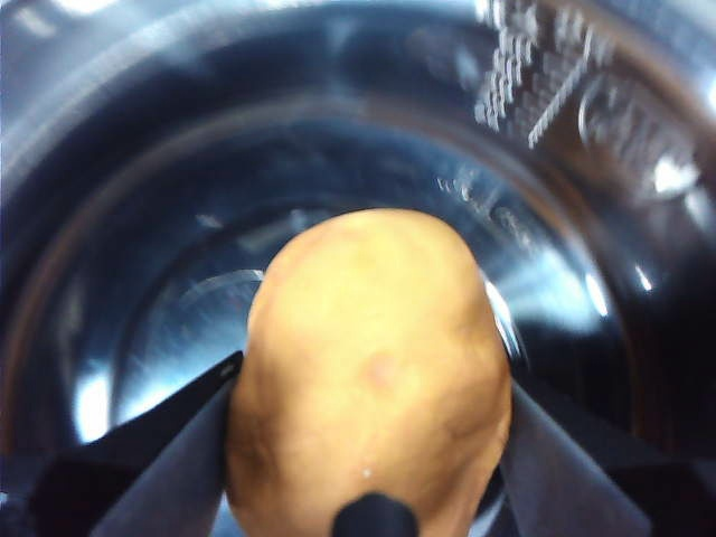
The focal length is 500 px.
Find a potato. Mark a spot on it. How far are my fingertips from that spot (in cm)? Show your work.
Where the fingertips would meet: pixel (366, 364), depth ≈ 13.4 cm
Potato: pixel (369, 369), depth ≈ 8.7 cm
Forward = object depth - fingertip depth = 8.7 - 13.4 = -4.7 cm
Right of the fingertips ≈ 0.1 cm
Down from the fingertips ≈ -0.8 cm
Total distance = sqrt(forward^2 + right^2 + down^2) = sqrt((-4.7)^2 + 0.1^2 + (-0.8)^2) = 4.8 cm
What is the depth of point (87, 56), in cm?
12.2
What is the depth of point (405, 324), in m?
0.090
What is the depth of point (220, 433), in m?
0.106
